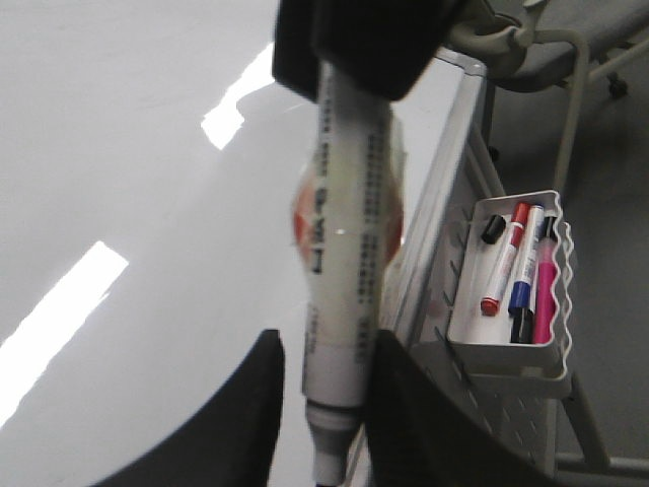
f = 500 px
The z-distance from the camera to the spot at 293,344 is two hundred forty-nine millimetres.
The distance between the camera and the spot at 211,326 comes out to two hundred forty-five millimetres.
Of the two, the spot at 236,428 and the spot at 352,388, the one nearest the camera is the spot at 236,428.
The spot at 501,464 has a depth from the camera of sixty-eight millimetres.
